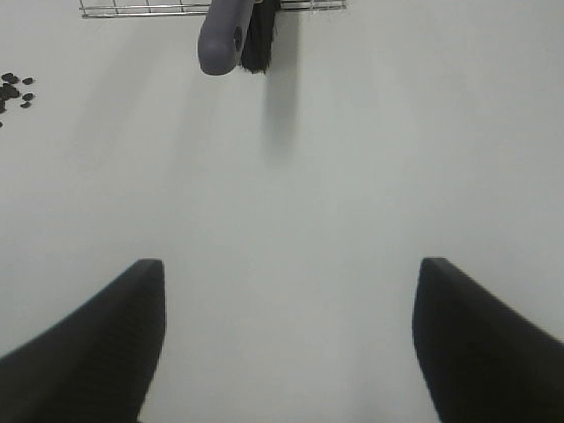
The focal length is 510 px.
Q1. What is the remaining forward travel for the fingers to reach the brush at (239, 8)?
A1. Moving straight along its axis, the tool tip reaches the level of the brush at (239, 8) after 27.5cm.

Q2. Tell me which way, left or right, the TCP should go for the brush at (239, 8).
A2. With the gripper as reference, the brush at (239, 8) sits to the left.

